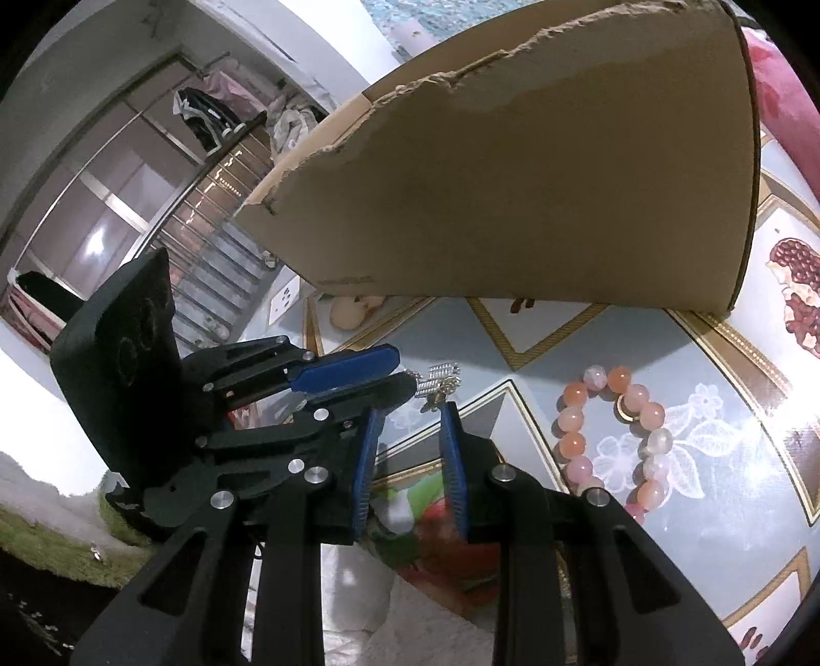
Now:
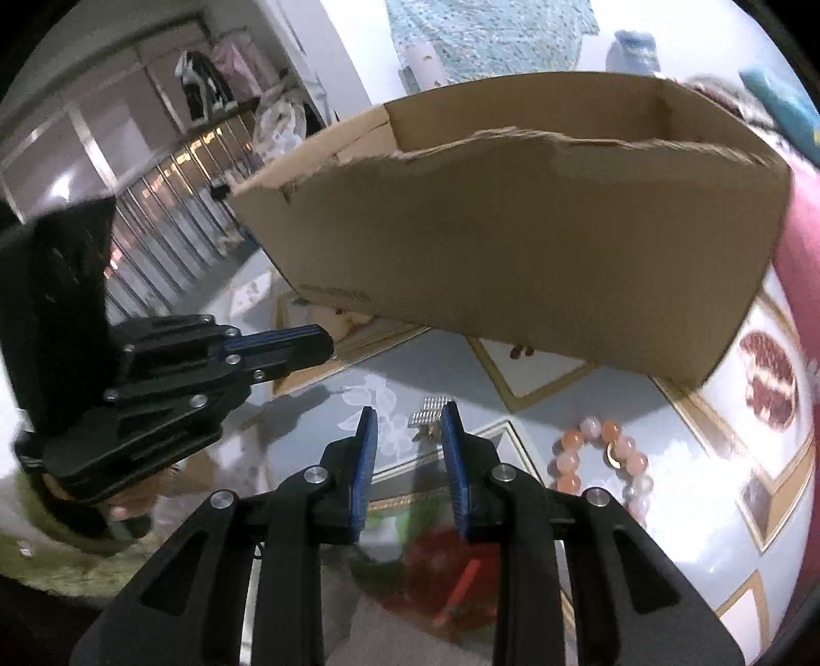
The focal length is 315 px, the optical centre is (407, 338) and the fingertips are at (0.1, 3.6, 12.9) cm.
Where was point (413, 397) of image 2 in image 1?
[420, 368]
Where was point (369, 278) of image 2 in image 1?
[368, 263]
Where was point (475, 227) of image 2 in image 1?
[422, 190]
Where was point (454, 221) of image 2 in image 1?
[402, 191]
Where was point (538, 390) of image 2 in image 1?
[541, 342]
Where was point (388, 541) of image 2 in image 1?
[401, 514]
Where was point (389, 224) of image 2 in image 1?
[355, 210]
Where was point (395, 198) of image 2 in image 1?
[346, 185]
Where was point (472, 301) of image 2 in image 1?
[457, 262]
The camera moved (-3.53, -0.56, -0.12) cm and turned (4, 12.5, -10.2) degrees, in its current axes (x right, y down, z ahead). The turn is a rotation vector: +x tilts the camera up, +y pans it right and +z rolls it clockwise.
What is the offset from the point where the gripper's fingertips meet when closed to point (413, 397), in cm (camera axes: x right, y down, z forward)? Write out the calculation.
In image 1: (420, 368)
Lens distortion: small
Corrected for the turn = (420, 368) rotated by (-4, -12.5, 10.2) degrees = (343, 387)
Disparity in x = 343 - 413 = -70 px
Pixels from centre = 343 - 407 = -64 px
Depth = (focal length * move right - pixels from centre * move ahead) / disparity = (315 * (-3.53) - (-64) * (-0.12)) / (-70) = (-1111.95 - 7.68) / (-70) = -1119.63 / (-70) = 16.0 cm
Right of the camera = (x - centre x) * depth / focal length = (413 - 407) * 16.0 / 315 = 0.3 cm
Down from the camera = (y - centre y) * depth / focal length = (397 - 338) * 16.0 / 315 = 3.0 cm
Offset = (right, down, depth) - fingertips = (0.3, 3.0, 16.0) - (0.1, 3.6, 12.9) = (0.2, -0.6, 3.1) cm
If I closed now, would that point be between the fingertips? no
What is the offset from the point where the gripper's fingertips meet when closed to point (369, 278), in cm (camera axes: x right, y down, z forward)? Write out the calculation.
In image 1: (368, 263)
Lens distortion: small
Corrected for the turn = (368, 263) rotated by (-4, -12.5, 10.2) degrees = (309, 271)
Disparity in x = 309 - 369 = -60 px
Pixels from centre = 309 - 407 = -98 px
Depth = (focal length * move right - pixels from centre * move ahead) / disparity = (315 * (-3.53) - (-98) * (-0.12)) / (-60) = (-1111.95 - 11.76) / (-60) = -1123.71 / (-60) = 18.7 cm
Right of the camera = (x - centre x) * depth / focal length = (369 - 407) * 18.7 / 315 = -2.3 cm
Down from the camera = (y - centre y) * depth / focal length = (278 - 338) * 18.7 / 315 = -3.6 cm
Offset = (right, down, depth) - fingertips = (-2.3, -3.6, 18.7) - (0.1, 3.6, 12.9) = (-2.4, -7.2, 5.8) cm
If I closed now, would that point be between the fingertips? no
